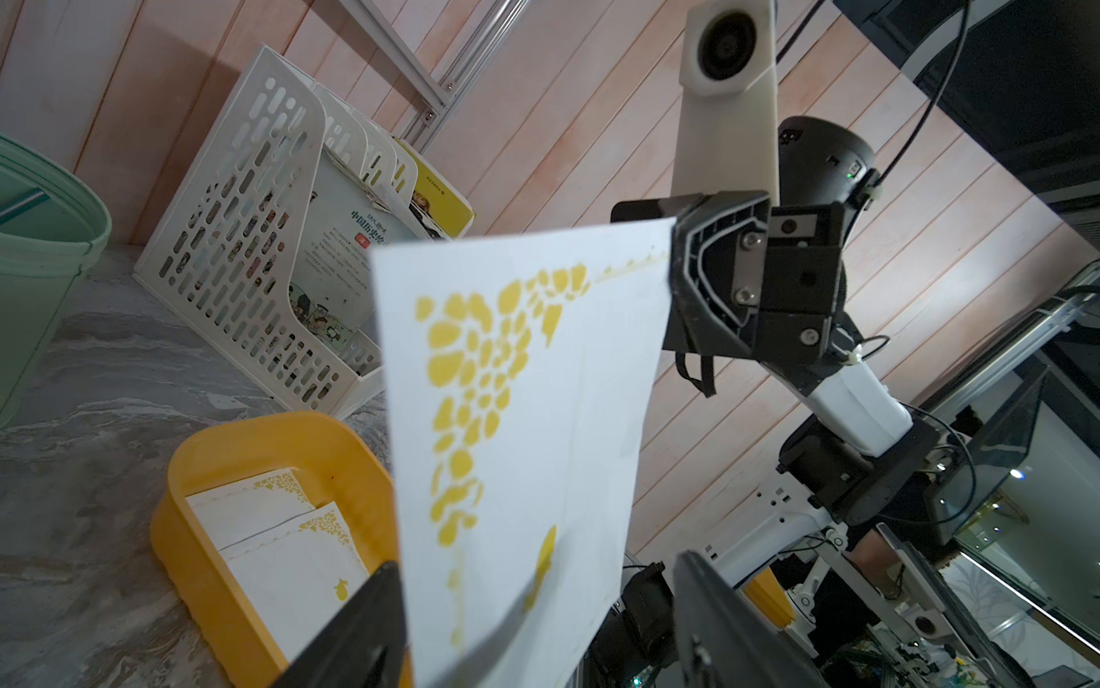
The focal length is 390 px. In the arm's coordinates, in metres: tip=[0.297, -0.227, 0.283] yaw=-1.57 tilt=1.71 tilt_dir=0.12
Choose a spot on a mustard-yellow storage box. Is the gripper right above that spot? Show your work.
Mustard-yellow storage box: pixel (178, 536)
Spot straight below the gripper: (534, 576)
Gap right in the picture ≈ -0.118 m
Gap up in the picture ≈ 0.126 m
Picture right, in the arm's axes = (cos(yaw), sin(yaw)) = (cos(-1.57), sin(-1.57)) = (0.001, -1.000)
Picture up, in the arm's axes = (-sin(yaw), cos(yaw)) = (1.000, 0.001)
Move = gap right · picture right + gap up · picture up = -0.118 · (0.001, -1.000) + 0.126 · (1.000, 0.001) = (0.126, 0.118) m
Goal = tip + move = (0.297, -0.227) + (0.126, 0.118) = (0.423, -0.109) m
Length of the move = √(0.126² + 0.118²) = 0.173 m
Lined up (within 0.02 m)? 0.173 ≥ 0.02, so no
